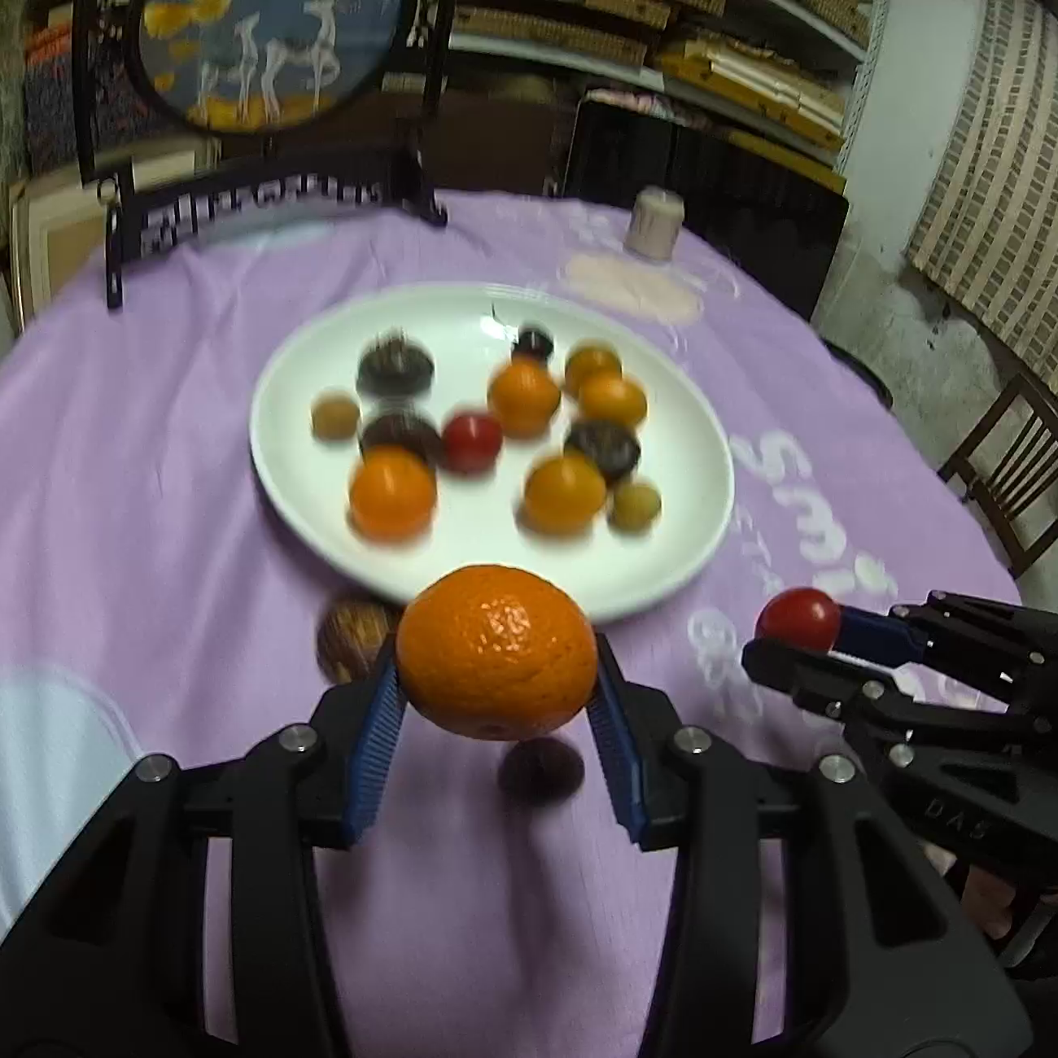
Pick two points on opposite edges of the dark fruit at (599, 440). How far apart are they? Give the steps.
Physical span ≈ 3.7 cm
Endpoints: (579, 422), (632, 470)
Span in the image = √((632 - 579)² + (470 - 422)²) = 72 px
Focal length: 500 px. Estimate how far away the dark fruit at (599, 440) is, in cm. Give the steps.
Distance = focal length × physical span / span in the image = 500 × 3.7 / 72 = 25.7 cm
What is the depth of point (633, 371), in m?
0.317
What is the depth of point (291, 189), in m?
0.437
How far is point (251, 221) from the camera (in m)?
0.440
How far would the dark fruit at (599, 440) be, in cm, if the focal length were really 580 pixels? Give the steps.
Distance = focal length × physical span / span in the image = 580 × 3.7 / 72 = 29.8 cm
